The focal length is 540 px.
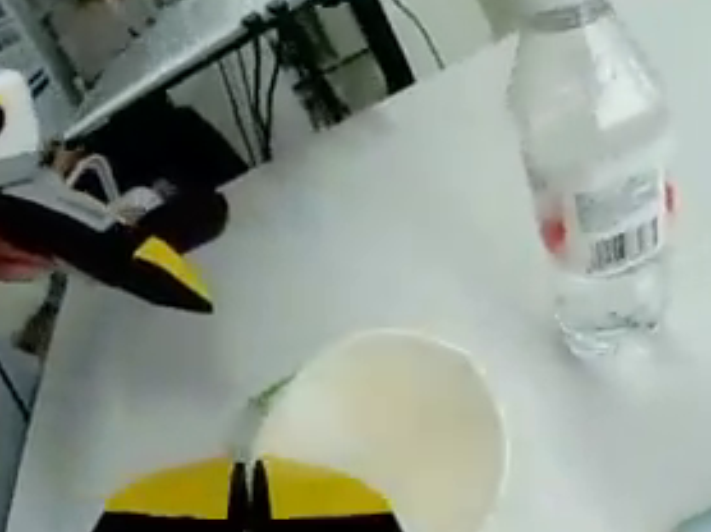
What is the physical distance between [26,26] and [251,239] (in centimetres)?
444.9

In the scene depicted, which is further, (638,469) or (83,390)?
(83,390)

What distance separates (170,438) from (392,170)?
0.856ft

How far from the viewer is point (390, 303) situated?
12.43 inches

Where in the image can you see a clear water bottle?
(592, 154)

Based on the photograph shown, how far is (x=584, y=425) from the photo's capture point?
0.691 ft

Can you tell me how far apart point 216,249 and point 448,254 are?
207 millimetres

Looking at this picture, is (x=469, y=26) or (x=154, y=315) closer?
(x=154, y=315)

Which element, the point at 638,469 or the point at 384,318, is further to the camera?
the point at 384,318

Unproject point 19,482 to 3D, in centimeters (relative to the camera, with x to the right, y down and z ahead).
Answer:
(-22.0, 15.7, 29.8)

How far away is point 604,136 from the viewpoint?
15.3cm

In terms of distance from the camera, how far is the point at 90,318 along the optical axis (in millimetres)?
431

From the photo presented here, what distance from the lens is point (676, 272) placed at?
243mm

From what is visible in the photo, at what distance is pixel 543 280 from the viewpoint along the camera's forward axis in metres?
0.282

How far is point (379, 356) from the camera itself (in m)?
0.133

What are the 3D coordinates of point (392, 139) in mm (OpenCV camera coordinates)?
(34, -110, 466)

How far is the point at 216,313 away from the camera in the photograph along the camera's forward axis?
0.370 meters
